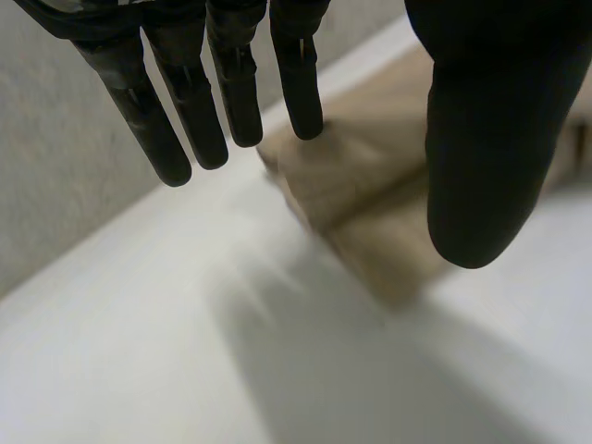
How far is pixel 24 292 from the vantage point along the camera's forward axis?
1.652 feet

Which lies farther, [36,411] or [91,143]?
[91,143]

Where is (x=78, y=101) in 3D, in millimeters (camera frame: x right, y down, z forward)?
(-313, -178, 516)

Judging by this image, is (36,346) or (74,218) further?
(74,218)

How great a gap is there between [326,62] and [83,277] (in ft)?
1.744

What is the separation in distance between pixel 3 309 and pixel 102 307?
0.822ft

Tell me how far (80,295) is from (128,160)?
24.3 centimetres

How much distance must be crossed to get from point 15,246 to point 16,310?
0.374 ft

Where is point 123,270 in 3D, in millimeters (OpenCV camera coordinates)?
(-193, 51, 402)

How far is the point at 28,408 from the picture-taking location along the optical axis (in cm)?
28.8

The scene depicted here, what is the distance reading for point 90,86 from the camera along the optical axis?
517mm

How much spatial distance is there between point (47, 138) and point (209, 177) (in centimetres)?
24.1

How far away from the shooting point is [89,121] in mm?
529

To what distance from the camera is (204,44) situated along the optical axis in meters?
0.565

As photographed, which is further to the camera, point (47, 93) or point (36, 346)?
point (47, 93)

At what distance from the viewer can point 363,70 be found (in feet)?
1.850

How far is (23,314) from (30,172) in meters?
0.205

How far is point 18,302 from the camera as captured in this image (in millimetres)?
484

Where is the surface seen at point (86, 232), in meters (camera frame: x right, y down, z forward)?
(-0.331, 0.012, 0.568)

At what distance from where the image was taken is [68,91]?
508 mm

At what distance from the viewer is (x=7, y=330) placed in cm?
42.7
